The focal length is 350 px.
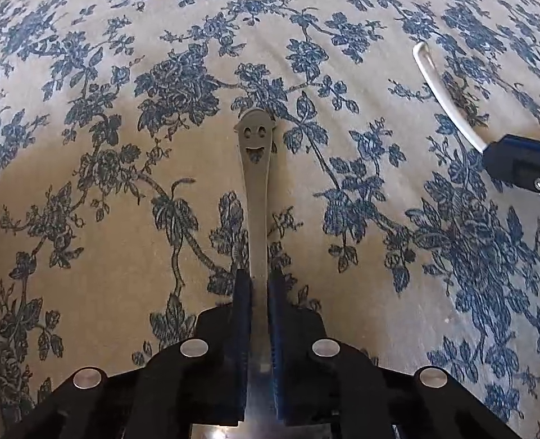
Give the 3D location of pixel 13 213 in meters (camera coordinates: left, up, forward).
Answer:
(0.137, 0.000, 0.148)

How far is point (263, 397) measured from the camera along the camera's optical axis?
11.1 cm

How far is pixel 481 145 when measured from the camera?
0.16m

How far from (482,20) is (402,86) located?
145 millimetres

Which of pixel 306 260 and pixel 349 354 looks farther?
pixel 306 260

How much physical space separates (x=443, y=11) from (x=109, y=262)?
11.59 inches

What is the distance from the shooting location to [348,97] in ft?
0.57

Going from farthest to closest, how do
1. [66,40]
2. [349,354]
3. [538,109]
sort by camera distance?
[66,40]
[538,109]
[349,354]

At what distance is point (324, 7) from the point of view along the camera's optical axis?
0.21 metres

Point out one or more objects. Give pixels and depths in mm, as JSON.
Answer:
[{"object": "smiley-ended steel spoon", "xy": [256, 194], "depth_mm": 148}]

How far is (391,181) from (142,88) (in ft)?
0.47

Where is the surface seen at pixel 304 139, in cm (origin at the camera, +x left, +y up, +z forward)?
(-1.7, 3.9, 16.3)

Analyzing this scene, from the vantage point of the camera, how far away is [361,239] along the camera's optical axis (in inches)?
5.55

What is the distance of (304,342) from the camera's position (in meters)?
0.09

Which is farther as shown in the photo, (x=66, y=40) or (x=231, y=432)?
(x=66, y=40)

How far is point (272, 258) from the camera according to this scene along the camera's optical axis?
138 millimetres

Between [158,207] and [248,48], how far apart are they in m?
0.12

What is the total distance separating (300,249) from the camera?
0.14 metres
